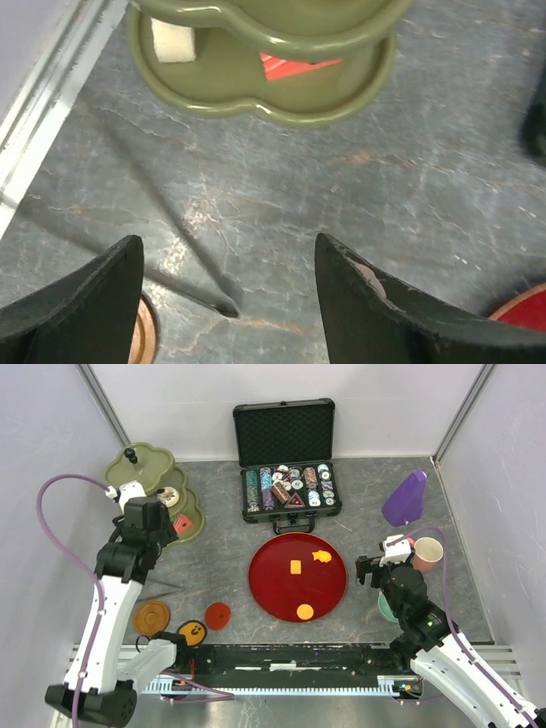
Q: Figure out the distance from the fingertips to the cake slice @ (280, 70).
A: 27.6 centimetres
